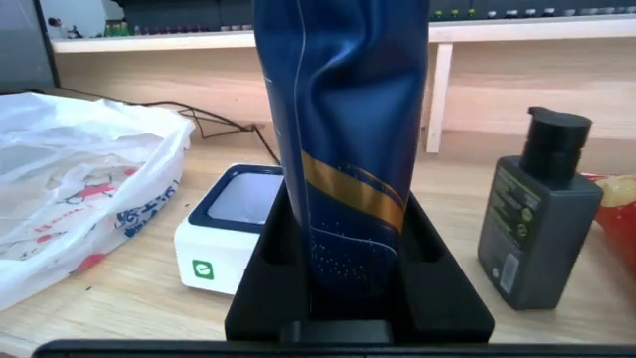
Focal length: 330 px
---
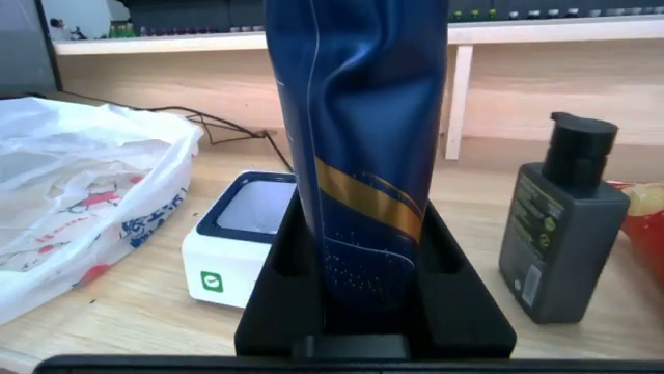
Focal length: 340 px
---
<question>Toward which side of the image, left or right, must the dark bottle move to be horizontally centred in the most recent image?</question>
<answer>left</answer>
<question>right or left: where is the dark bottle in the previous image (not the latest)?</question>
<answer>right</answer>
